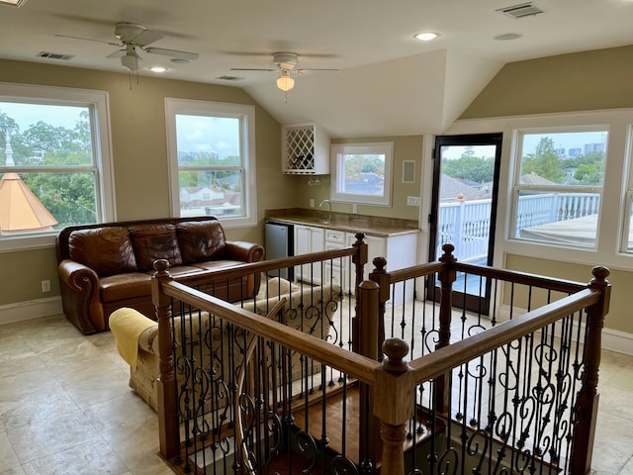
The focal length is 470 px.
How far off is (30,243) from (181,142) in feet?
7.18

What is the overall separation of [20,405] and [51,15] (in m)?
2.81

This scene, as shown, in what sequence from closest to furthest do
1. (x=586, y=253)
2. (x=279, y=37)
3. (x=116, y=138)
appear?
(x=279, y=37) < (x=586, y=253) < (x=116, y=138)

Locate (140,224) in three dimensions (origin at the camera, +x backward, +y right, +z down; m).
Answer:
(-5.81, -2.17, -0.17)

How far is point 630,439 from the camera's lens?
3.08 m

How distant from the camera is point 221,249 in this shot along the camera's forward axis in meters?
6.16

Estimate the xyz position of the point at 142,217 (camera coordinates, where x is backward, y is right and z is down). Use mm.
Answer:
(-5906, -2186, -255)

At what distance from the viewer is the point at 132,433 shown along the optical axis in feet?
10.0

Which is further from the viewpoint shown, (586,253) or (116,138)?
(116,138)

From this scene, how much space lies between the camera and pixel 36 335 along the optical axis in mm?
4727

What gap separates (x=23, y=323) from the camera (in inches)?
201

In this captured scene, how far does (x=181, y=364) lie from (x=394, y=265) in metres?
3.23

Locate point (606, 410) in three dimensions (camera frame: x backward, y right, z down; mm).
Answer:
(-3430, 2122, 1262)

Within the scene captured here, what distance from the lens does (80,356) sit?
4.23 meters

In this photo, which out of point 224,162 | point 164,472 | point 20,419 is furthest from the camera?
point 224,162

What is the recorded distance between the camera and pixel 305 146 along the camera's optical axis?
269 inches

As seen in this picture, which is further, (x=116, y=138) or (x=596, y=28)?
(x=116, y=138)

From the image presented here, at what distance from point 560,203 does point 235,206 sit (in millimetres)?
4251

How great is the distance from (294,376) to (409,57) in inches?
124

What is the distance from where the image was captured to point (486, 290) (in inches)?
213

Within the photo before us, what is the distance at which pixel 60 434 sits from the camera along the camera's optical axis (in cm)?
303

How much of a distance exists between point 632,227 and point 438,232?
2.03 metres
